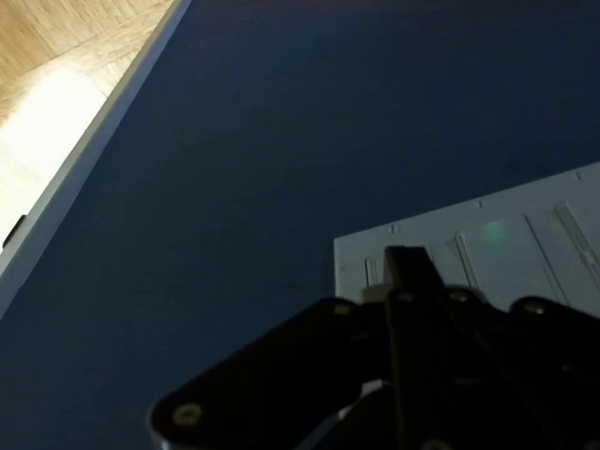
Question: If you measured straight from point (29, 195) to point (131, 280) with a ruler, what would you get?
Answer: 1.645 m

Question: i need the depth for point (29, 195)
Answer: 1.723 m

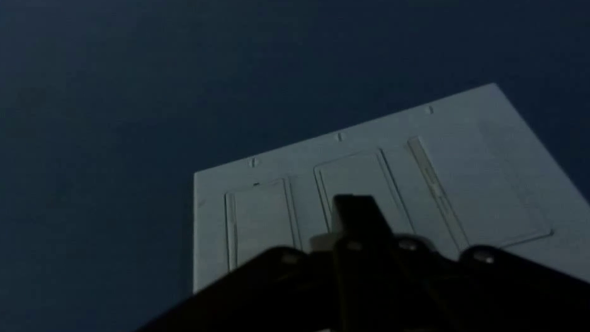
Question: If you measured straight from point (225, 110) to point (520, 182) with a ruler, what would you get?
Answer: 0.166 m

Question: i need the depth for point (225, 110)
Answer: 0.282 m

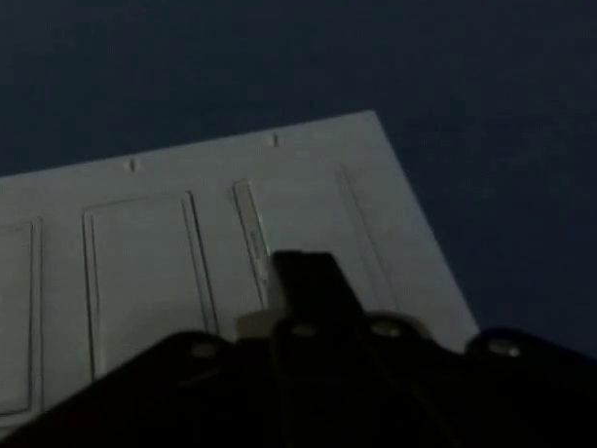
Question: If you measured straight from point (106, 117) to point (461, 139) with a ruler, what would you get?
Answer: 0.116 m

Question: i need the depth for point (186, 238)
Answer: 0.204 m

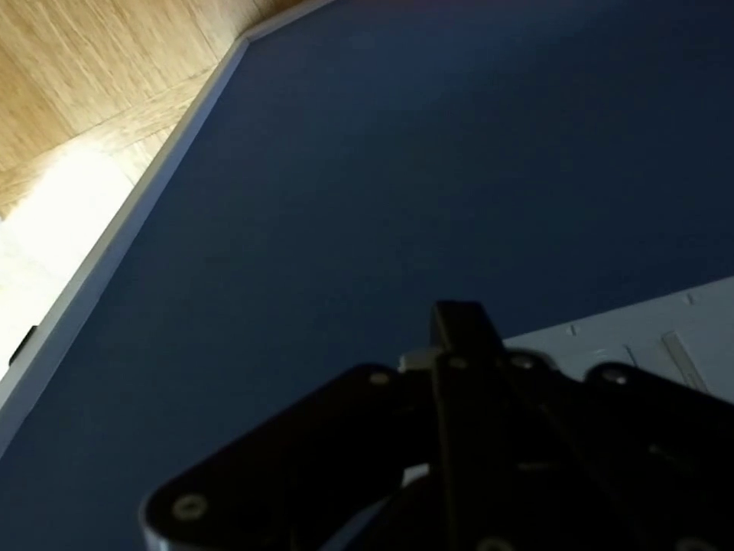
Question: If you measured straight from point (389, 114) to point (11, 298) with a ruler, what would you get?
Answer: 1.655 m

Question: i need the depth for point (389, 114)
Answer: 0.530 m

